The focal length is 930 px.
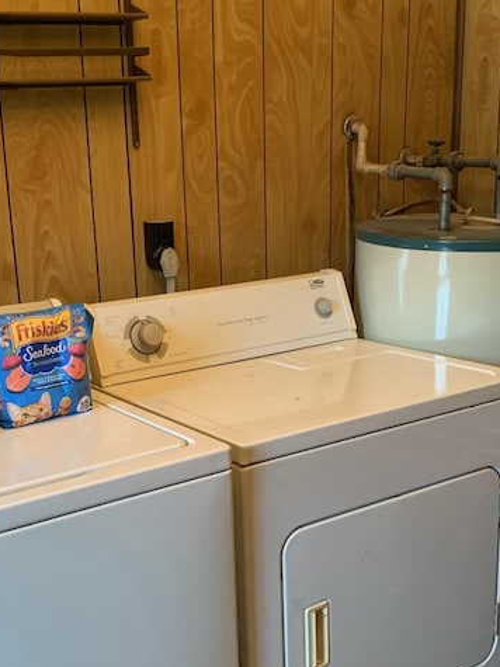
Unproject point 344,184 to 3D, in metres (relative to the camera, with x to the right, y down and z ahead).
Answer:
(0.26, -0.41, 2.62)

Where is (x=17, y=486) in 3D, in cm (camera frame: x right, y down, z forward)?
(-33, 22, 131)

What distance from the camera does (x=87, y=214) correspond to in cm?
217

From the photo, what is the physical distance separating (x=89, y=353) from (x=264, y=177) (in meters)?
0.82

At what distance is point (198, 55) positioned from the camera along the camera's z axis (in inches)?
90.6

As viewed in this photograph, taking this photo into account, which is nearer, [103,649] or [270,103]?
[103,649]

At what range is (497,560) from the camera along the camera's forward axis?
6.35 feet

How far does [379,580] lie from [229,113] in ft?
4.07

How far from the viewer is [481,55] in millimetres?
2702

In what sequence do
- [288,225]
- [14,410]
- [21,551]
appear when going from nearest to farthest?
1. [21,551]
2. [14,410]
3. [288,225]

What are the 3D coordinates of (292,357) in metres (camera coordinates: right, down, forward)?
(0.10, 0.06, 2.11)

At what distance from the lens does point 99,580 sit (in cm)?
134

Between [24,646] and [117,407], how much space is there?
542mm

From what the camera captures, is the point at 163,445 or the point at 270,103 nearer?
the point at 163,445

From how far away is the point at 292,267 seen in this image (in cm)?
256

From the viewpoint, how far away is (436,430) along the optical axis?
1765 mm

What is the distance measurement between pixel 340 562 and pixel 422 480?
0.78 feet

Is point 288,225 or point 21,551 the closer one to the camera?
point 21,551

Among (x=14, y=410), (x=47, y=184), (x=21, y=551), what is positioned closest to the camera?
(x=21, y=551)

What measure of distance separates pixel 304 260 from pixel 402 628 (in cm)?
112

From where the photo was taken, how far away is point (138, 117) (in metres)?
2.22

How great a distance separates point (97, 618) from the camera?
1343 mm

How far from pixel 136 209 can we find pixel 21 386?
2.53ft
